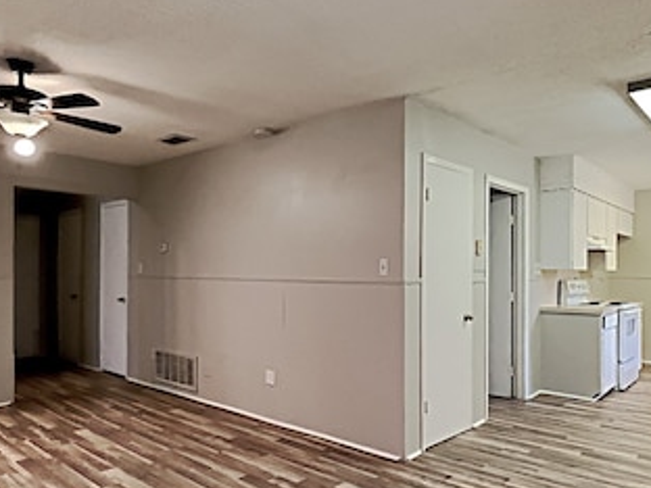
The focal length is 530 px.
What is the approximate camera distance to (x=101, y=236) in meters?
7.45

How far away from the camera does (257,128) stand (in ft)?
15.3

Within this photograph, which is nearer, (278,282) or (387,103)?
(387,103)

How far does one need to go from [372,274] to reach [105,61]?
218 cm

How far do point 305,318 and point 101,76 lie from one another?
7.42 feet

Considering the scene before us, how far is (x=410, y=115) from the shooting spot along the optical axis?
380cm

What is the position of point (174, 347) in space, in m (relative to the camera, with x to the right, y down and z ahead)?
(-1.62, 1.16, 5.90)

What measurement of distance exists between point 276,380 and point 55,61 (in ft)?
9.42

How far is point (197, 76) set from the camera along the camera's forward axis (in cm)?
349

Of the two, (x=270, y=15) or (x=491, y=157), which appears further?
(x=491, y=157)

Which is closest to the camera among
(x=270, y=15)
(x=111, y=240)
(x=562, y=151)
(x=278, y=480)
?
(x=270, y=15)

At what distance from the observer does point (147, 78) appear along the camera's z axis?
3.58 metres

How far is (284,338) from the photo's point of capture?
4570 mm

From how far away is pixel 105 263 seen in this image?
7.36 meters

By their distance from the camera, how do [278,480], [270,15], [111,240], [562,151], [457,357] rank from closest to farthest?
[270,15] → [278,480] → [457,357] → [562,151] → [111,240]

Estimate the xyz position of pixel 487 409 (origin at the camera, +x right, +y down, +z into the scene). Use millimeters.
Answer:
(1498, 1528, 4602)

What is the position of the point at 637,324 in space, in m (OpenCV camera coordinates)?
(4.01, 1.04, 6.32)

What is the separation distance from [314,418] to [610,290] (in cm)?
577

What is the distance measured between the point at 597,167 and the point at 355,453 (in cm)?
444

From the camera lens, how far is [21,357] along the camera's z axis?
801 cm

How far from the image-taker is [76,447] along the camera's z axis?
162 inches

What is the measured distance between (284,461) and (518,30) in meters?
3.09

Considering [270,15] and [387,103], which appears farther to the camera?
[387,103]
